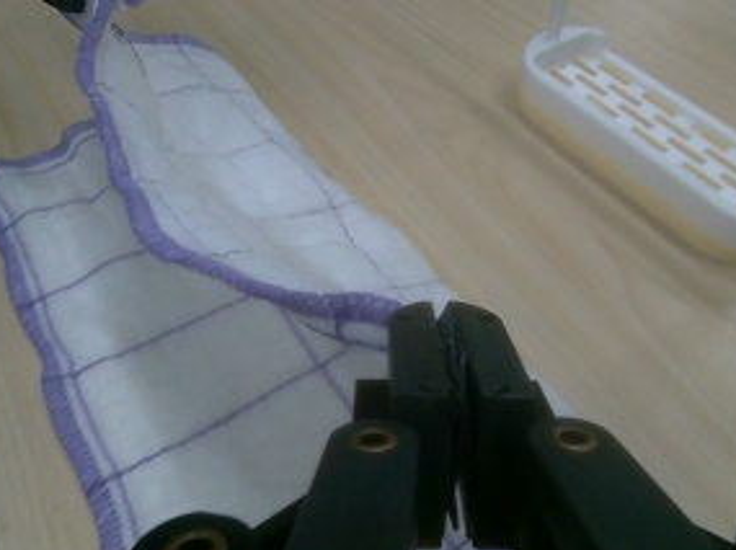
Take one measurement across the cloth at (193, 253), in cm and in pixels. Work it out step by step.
Actual size: about 15.7 cm
Edges: (47, 402), (298, 148)
Size in the image = sqrt((298 - 47)^2 + (402 - 148)^2) = 357 px
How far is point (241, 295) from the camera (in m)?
0.230
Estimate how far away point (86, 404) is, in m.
0.203
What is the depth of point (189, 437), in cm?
19.6
